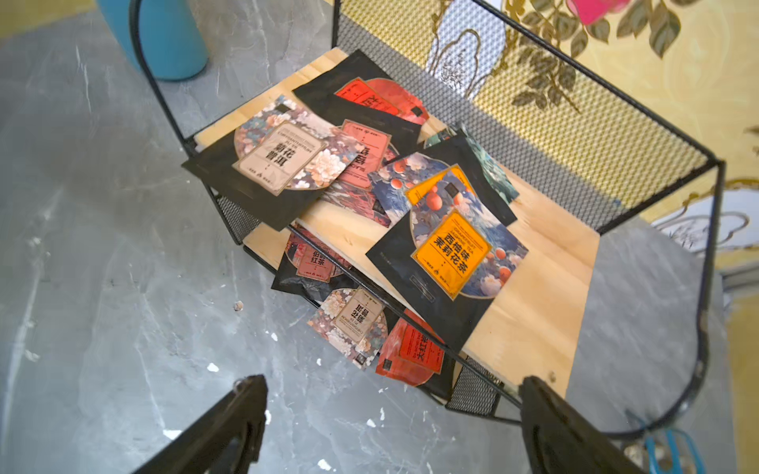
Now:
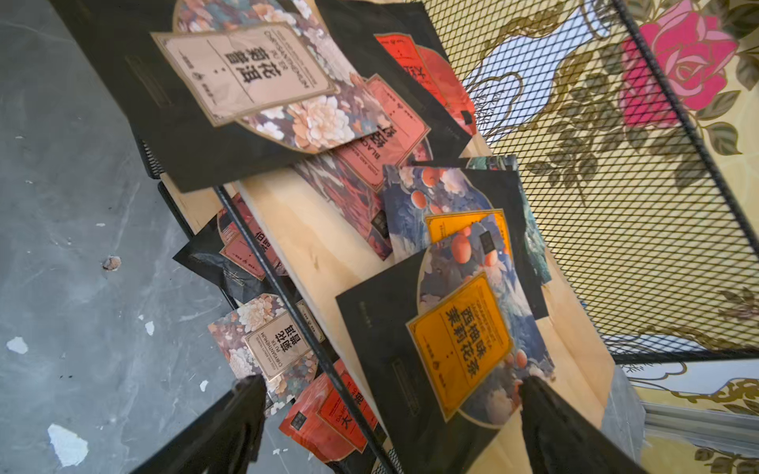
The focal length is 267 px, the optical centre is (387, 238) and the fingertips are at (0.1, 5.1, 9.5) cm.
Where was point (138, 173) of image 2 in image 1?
[229, 245]
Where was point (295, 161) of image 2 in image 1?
[320, 194]
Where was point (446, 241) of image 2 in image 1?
[422, 201]
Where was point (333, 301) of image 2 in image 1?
[364, 257]
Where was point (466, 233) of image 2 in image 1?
[434, 190]
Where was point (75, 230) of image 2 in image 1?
[212, 294]
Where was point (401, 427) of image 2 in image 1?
[429, 308]
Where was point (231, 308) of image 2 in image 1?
[316, 307]
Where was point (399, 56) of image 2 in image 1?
[356, 97]
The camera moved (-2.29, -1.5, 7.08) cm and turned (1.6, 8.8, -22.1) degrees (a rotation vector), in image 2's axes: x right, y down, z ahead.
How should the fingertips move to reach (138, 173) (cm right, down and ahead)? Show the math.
Match in image 1: (229, 245)
Lens distortion: small
Corrected for the turn = (229, 245) rotated by (-1.6, -8.8, 22.1) degrees = (178, 179)
Shift in x = 178 - 138 = 40 px
Pixels from centre = 178 - 387 = -209 px
Depth = (focal length * move right - pixels from centre * move ahead) / shift = (267 * (-2.29) - (-209) * 7.08) / 40 = (-611.43 - (-1479.72)) / 40 = 868.29 / 40 = 21.7 cm
Right of the camera ≈ -20.3 cm
Down from the camera ≈ -5.0 cm
Offset = (right, down, depth) - fingertips = (-20.3, -5.0, 21.7) - (0.1, 5.1, 9.5) = (-20.4, -10.1, 12.2) cm
Between the fingers? no
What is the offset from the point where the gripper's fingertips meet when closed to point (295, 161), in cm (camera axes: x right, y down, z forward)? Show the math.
Match in image 1: (320, 194)
Lens distortion: small
Corrected for the turn = (320, 194) rotated by (-1.6, -8.8, 22.1) degrees = (297, 169)
Shift in y = 169 - 161 = 8 px, too small to triangulate
Depth by eye ≈ 9.8 cm
Right of the camera = (x - centre x) * depth / focal length = (295 - 387) * 9.8 / 267 = -3.4 cm
Down from the camera = (y - centre y) * depth / focal length = (161 - 238) * 9.8 / 267 = -2.8 cm
Offset = (right, down, depth) - fingertips = (-3.4, -2.8, 9.8) - (0.1, 5.1, 9.5) = (-3.5, -7.9, 0.3) cm
Between the fingers? no
